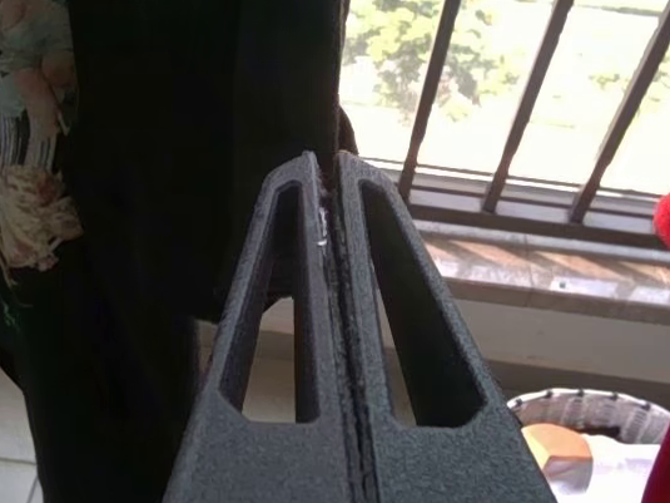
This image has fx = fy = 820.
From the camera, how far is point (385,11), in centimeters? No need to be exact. 107
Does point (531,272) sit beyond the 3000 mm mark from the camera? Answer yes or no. No
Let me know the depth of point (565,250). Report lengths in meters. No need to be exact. 1.29
